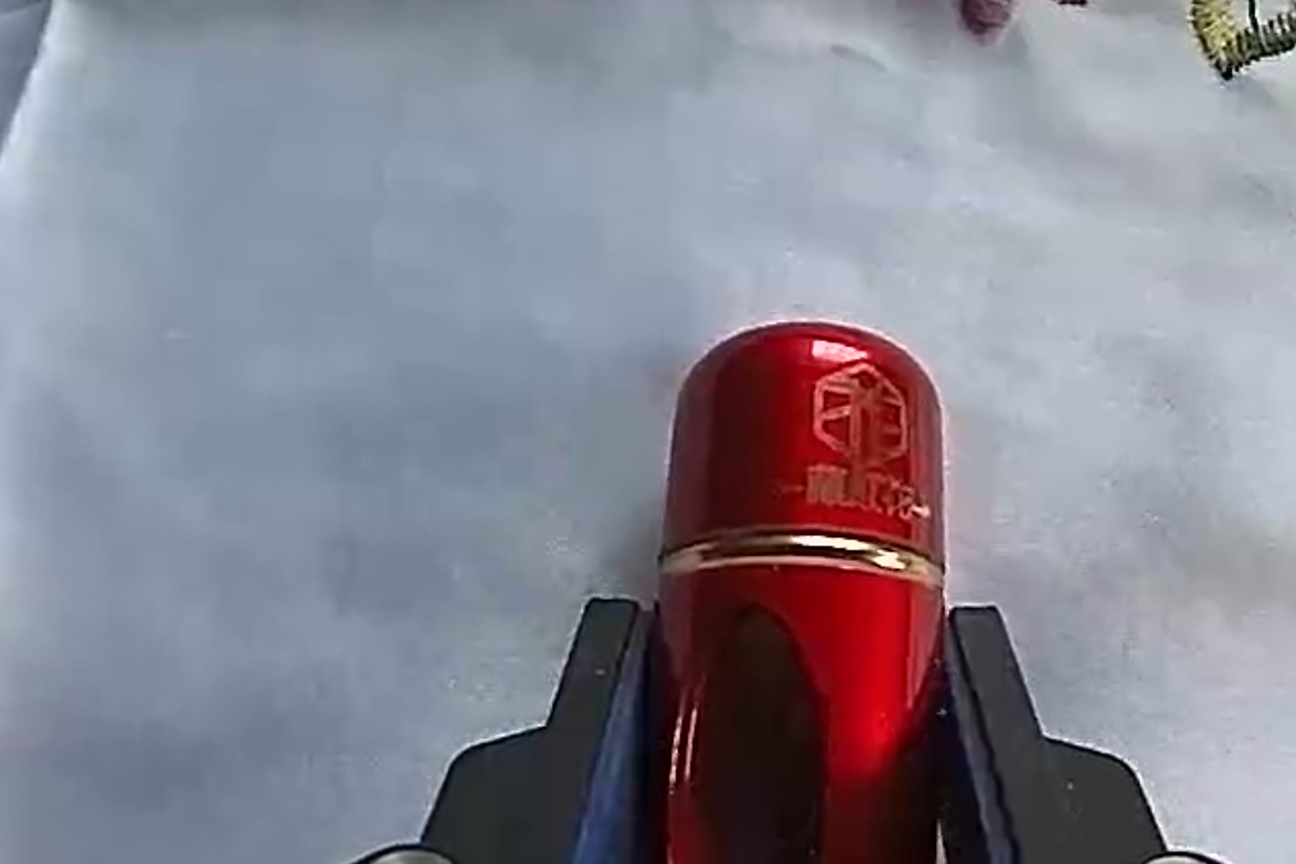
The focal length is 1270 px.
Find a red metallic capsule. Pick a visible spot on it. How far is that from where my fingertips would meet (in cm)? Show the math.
Where the fingertips would meet: pixel (795, 664), depth ≈ 12.9 cm
Red metallic capsule: pixel (797, 581), depth ≈ 10.5 cm
Ahead = object depth − fingertip depth = 10.5 − 12.9 = -2.4 cm
Right of the fingertips ≈ 0.0 cm
Down from the fingertips ≈ -1.4 cm
Total distance = √(ahead² + right² + down²) = √((-2.4)² + 0.0² + (-1.4)²) = 2.8 cm
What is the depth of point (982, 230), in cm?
14.4
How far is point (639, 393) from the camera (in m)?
0.134
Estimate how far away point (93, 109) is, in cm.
14.7
